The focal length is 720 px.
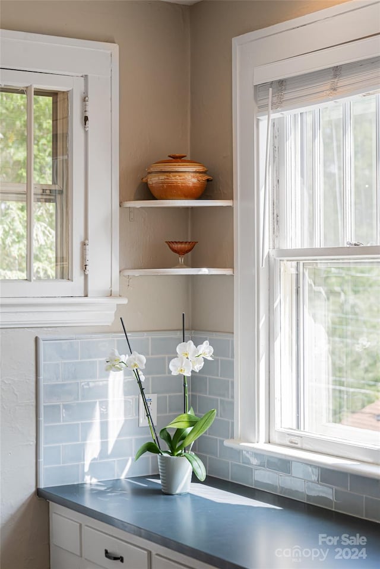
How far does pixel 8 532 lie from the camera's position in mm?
2807

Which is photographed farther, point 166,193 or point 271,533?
point 166,193

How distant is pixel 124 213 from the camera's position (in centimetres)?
305

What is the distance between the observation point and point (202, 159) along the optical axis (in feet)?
10.3

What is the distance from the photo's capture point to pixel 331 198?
259 cm

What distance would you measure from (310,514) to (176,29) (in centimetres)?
209

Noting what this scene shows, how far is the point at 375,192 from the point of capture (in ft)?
7.98

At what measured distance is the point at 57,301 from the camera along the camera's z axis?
2826mm

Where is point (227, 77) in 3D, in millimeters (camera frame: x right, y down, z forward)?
(155, -854, 2979)

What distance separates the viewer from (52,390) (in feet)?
9.41

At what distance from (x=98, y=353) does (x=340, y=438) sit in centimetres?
103

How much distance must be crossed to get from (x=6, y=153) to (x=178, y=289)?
0.93 m

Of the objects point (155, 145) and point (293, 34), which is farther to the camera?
point (155, 145)

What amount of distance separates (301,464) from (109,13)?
6.42 feet

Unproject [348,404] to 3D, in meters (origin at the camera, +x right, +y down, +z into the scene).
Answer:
(0.56, 0.42, 2.55)

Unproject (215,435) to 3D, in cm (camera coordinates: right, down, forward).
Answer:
(11, 64, 305)

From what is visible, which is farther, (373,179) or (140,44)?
(140,44)

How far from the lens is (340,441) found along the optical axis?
2523 mm

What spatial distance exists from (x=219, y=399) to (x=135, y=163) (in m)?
1.06

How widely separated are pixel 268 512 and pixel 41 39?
6.45 feet

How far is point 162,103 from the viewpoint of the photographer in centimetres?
315
